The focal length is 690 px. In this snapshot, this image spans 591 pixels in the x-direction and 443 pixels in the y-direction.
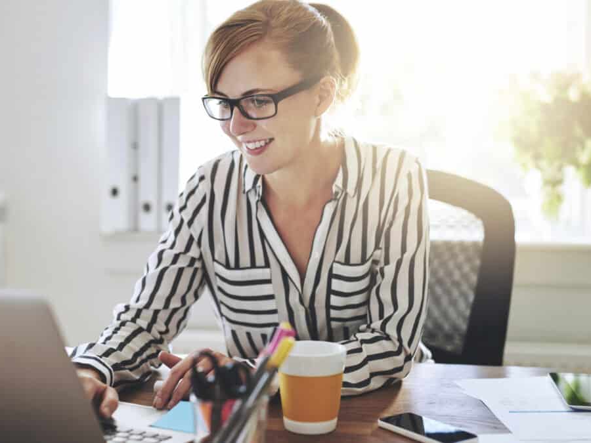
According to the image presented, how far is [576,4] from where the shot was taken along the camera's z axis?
7.88 ft

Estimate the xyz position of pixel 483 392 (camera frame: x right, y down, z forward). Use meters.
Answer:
(0.26, 0.23, 0.94)

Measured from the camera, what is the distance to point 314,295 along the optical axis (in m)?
1.25

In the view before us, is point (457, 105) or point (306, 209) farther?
point (457, 105)

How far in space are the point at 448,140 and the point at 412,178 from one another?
49.6 inches

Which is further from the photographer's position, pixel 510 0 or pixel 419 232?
pixel 510 0

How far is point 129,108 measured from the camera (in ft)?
7.31

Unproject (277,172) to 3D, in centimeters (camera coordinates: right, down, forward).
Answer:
(-3, -9, 129)

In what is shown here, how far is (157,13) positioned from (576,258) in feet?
5.24

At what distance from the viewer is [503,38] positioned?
2.43 meters

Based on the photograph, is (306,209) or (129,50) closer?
(306,209)

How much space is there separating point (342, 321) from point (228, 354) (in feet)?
0.85

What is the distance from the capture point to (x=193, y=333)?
7.20 feet

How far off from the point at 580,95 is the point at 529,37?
34cm

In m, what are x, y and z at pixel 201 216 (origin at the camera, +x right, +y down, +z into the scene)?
(-0.18, -0.01, 1.29)

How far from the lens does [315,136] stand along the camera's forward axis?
4.27ft

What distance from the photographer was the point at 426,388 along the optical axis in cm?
98

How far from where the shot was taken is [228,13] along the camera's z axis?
7.90 feet

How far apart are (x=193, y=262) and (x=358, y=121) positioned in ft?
4.50

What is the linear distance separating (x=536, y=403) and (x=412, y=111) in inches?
67.3

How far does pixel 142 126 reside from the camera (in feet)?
7.27
